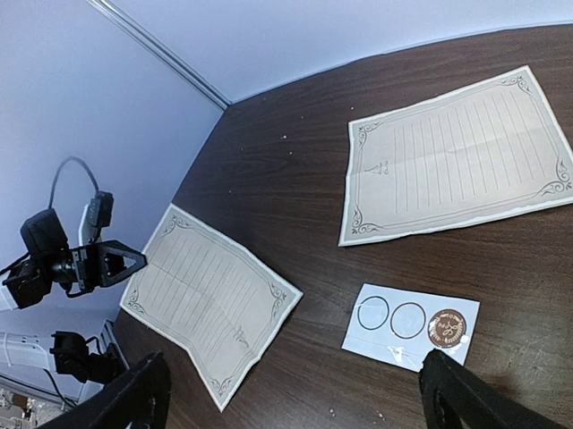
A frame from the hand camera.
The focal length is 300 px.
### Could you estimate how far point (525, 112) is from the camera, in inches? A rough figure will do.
9 in.

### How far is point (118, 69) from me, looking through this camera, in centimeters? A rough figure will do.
66 cm.

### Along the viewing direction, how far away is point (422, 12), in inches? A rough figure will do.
15 in.

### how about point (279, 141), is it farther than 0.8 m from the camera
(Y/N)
N.

